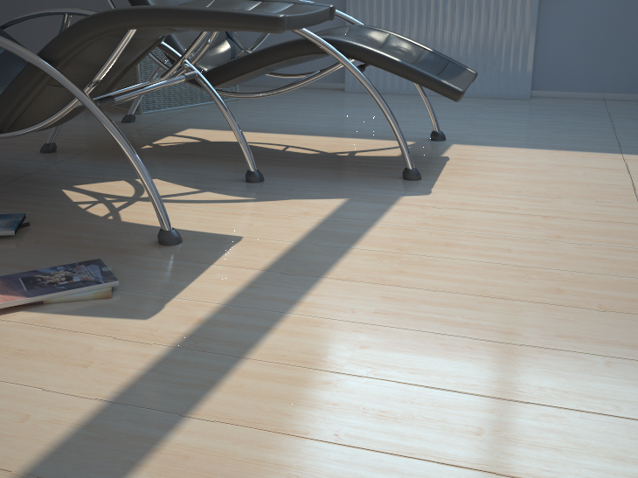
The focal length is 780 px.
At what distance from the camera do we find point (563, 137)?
12.7 ft

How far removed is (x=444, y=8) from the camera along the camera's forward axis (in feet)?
16.1

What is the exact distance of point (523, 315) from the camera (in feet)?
6.36

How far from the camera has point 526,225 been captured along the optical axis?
2599 millimetres

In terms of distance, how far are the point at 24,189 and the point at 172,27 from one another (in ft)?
3.67

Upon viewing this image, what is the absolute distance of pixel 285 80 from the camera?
17.9ft

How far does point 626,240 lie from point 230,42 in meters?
2.18

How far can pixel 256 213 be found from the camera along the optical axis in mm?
2703

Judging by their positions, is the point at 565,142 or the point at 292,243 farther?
the point at 565,142

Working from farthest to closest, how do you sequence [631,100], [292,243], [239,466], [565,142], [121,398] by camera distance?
[631,100]
[565,142]
[292,243]
[121,398]
[239,466]

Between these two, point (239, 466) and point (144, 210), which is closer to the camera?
point (239, 466)

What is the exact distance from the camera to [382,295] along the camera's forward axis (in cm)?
204

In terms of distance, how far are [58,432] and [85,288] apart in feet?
2.08

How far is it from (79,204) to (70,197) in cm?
11

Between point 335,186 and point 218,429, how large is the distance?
1.70m

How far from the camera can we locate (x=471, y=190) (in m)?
2.99

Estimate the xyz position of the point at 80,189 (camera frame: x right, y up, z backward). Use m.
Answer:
(-0.93, 0.19, -2.99)

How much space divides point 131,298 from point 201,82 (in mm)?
1275

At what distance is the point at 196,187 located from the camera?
9.90ft

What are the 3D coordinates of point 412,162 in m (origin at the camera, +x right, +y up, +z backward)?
(0.37, 0.31, -3.12)

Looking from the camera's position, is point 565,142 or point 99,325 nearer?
point 99,325

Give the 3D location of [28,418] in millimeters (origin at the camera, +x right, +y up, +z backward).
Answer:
(-561, -346, -1477)

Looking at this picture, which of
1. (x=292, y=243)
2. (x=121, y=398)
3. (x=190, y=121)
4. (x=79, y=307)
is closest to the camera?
(x=121, y=398)
